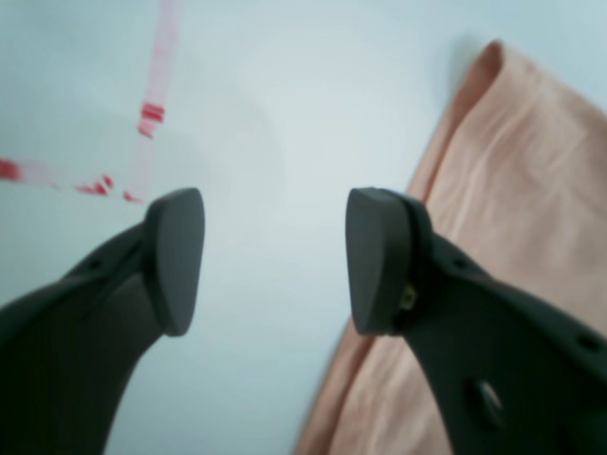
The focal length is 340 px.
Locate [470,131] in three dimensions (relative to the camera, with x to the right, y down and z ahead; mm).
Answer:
(85, -49, 180)

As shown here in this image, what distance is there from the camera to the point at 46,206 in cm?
14.4

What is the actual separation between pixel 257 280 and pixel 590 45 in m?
0.219

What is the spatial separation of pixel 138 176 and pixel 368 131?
110 mm

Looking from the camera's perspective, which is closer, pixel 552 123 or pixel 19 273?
pixel 19 273

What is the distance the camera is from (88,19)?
14.8 cm

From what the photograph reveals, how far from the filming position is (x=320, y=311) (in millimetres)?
166

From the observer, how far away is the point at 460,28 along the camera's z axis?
0.587 feet

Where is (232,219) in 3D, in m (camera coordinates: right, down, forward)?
(-0.033, -0.004, 0.158)

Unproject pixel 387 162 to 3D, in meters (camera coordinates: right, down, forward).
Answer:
(0.041, -0.032, 0.173)

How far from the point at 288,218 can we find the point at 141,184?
0.224 ft

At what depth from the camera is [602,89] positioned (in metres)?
0.195

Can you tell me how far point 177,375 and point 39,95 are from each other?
14.0cm

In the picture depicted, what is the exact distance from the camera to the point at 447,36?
17.8cm

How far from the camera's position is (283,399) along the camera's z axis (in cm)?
16.3

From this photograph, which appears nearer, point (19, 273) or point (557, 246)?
point (19, 273)

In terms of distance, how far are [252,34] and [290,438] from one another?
0.194 meters

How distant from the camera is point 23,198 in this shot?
0.466 feet

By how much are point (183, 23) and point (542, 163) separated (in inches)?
7.60

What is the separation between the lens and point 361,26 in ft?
0.557
